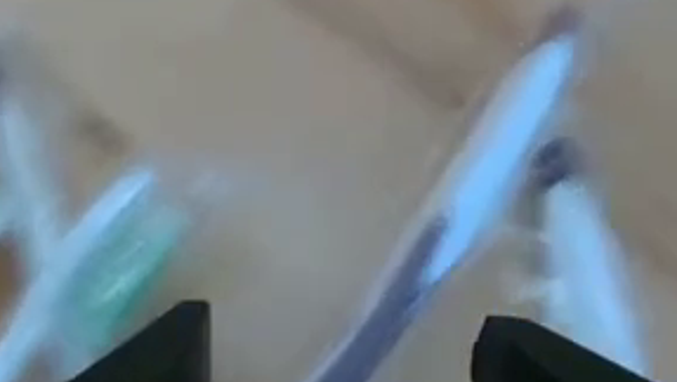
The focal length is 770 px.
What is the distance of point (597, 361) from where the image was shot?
88mm

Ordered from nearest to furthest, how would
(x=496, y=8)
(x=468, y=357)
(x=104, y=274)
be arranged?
(x=104, y=274) < (x=468, y=357) < (x=496, y=8)

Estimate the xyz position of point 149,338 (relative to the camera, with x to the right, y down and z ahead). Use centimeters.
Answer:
(-2.2, 1.7, 8.9)

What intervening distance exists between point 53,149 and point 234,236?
44 millimetres

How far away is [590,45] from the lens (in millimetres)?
179

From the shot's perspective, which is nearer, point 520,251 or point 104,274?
point 104,274

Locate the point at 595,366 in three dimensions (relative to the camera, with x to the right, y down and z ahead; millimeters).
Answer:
(28, 20, 87)

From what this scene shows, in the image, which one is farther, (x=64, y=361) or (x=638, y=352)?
(x=638, y=352)

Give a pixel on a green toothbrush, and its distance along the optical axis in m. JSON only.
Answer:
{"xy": [48, 286], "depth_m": 0.128}

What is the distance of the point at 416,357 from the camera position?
0.151 metres

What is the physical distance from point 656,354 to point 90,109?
12.7 cm

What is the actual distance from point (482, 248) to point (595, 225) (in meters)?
0.023

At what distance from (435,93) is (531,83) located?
0.81 inches

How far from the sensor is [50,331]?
12.8 cm

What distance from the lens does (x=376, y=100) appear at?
170mm

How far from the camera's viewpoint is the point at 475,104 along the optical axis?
17.2 cm

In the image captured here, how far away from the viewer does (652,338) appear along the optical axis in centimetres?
15.7

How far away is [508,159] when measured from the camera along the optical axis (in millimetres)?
165

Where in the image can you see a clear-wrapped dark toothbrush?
(402,307)
